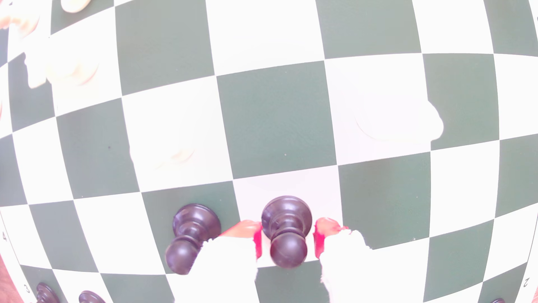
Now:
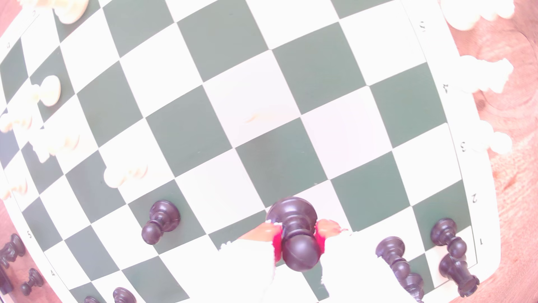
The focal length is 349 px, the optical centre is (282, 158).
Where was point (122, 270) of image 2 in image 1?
[101, 274]
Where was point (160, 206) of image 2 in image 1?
[196, 213]
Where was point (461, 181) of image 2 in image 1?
[525, 264]
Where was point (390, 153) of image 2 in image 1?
[492, 223]
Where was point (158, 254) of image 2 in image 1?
[165, 273]
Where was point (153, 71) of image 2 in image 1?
[259, 13]
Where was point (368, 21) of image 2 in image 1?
[522, 71]
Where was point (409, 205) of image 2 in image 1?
[481, 281]
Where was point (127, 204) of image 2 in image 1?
[141, 192]
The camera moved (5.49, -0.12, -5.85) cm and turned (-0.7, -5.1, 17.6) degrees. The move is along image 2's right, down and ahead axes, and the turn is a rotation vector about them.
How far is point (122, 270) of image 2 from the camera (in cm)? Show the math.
Match in image 1: (101, 274)
Lens distortion: too large to triangulate
Depth ~ 20.1 cm
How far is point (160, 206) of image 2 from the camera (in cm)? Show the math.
Match in image 1: (196, 213)
Lens distortion: too large to triangulate
Depth ~ 18.2 cm
